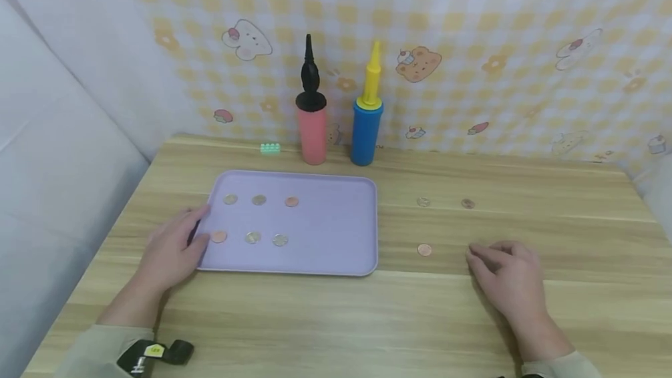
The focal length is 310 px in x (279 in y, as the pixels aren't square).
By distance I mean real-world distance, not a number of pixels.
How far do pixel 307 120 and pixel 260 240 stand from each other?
0.809 feet

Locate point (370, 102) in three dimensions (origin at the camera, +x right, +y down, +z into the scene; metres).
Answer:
(0.059, -0.162, 0.524)

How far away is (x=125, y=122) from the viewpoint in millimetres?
613

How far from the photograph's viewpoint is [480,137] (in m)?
0.63

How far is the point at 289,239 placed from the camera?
53.7cm

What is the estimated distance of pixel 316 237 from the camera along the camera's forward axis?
0.54m

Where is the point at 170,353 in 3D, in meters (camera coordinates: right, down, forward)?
(-0.209, 0.232, 0.410)

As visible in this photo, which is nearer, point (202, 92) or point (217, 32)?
point (217, 32)

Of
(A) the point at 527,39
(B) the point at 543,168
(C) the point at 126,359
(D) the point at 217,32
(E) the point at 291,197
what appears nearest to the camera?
(C) the point at 126,359

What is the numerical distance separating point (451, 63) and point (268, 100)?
12.84 inches

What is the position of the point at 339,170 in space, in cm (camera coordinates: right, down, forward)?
(0.7, -4.4, 64.8)

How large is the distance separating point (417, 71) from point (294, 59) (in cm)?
19.3

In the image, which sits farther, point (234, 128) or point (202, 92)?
point (234, 128)

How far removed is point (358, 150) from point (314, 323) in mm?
355

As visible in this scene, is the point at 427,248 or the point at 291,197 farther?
the point at 291,197

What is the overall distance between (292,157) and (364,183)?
6.57 inches

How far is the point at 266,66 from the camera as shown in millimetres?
518

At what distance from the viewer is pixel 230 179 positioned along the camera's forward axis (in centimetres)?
61.4

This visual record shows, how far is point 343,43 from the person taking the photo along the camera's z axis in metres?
0.46

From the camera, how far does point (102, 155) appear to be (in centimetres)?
57.4

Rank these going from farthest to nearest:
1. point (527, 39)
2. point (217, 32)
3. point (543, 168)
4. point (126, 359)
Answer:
1. point (543, 168)
2. point (217, 32)
3. point (527, 39)
4. point (126, 359)

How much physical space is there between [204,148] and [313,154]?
0.23 metres

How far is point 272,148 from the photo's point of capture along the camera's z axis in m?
0.66
